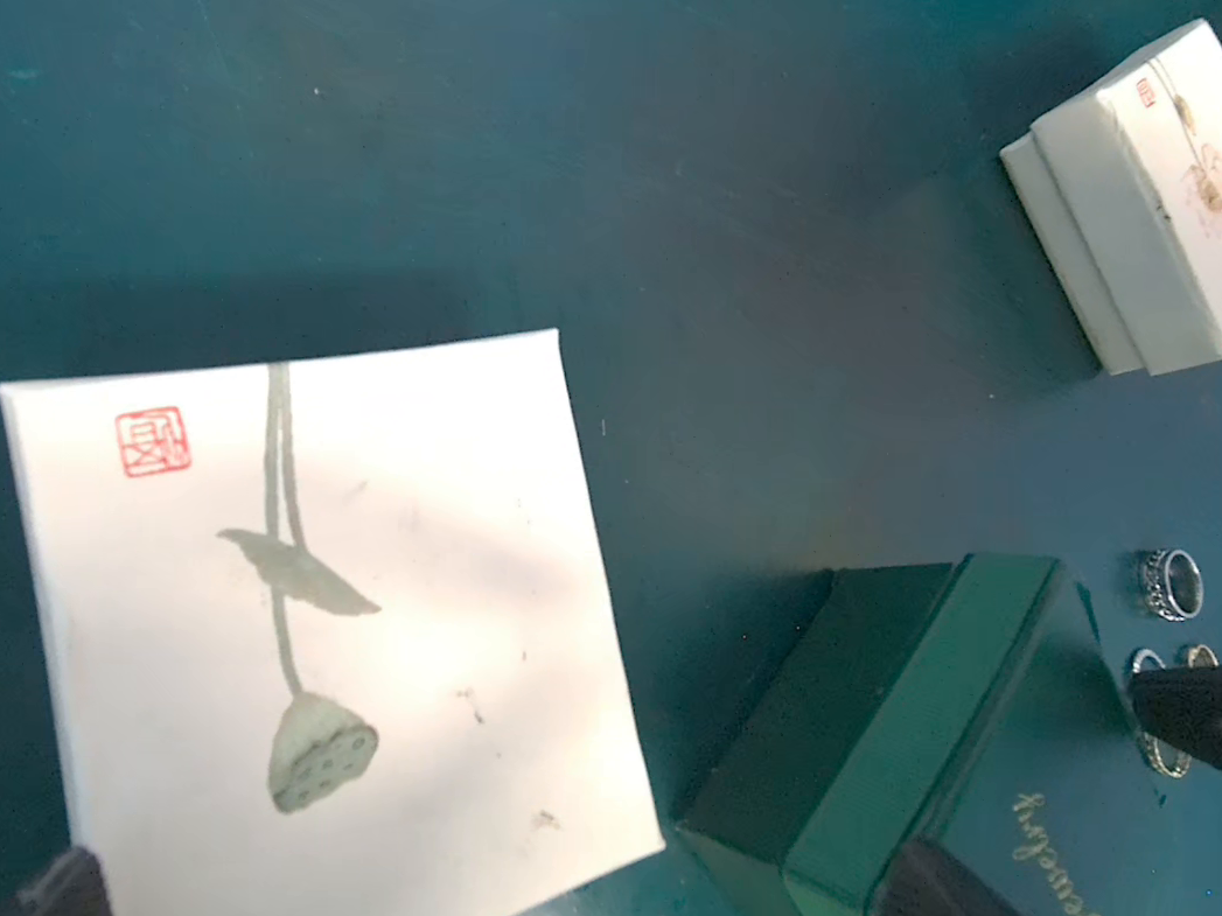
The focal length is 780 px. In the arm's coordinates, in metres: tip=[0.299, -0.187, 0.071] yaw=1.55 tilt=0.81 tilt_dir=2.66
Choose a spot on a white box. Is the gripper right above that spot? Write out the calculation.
White box: at (350, 753)
Going straight down, the gripper lands at: (432, 796)
Gap right in the picture ≈ -0.012 m
Gap up in the picture ≈ 0.007 m
Picture right, in the arm's axes = (cos(yaw), sin(yaw)) = (cos(1.55), sin(1.55)) = (0.021, 1.000)
Picture up, in the arm's axes = (-sin(yaw), cos(yaw)) = (-1.000, 0.021)
Move = gap right * picture right + gap up * picture up = -0.012 * (0.021, 1.000) + 0.007 * (-1.000, 0.021) = (-0.007, -0.012) m
Target = tip + move = (0.299, -0.187) + (-0.007, -0.012) = (0.292, -0.199) m
Length of the move = sqrt((-0.007)^2 + (-0.012)^2) = 0.014 m
Lined up (within 0.02 m)? 0.014 < 0.02, so yes
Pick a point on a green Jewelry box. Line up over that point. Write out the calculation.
Green Jewelry box: at (942, 719)
Going straight down, the gripper lands at: (432, 796)
Gap right in the picture ≈ 0.098 m
Gap up in the picture ≈ 0.006 m
Picture right, in the arm's axes = (cos(yaw), sin(yaw)) = (cos(1.55), sin(1.55)) = (0.021, 1.000)
Picture up, in the arm's axes = (-sin(yaw), cos(yaw)) = (-1.000, 0.021)
Move = gap right * picture right + gap up * picture up = 0.098 * (0.021, 1.000) + 0.006 * (-1.000, 0.021) = (-0.004, 0.098) m
Target = tip + move = (0.299, -0.187) + (-0.004, 0.098) = (0.295, -0.089) m
Length of the move = sqrt((-0.004)^2 + 0.098^2) = 0.098 m
Lined up before the move (within 0.02 m)? 0.098 >= 0.02, so no
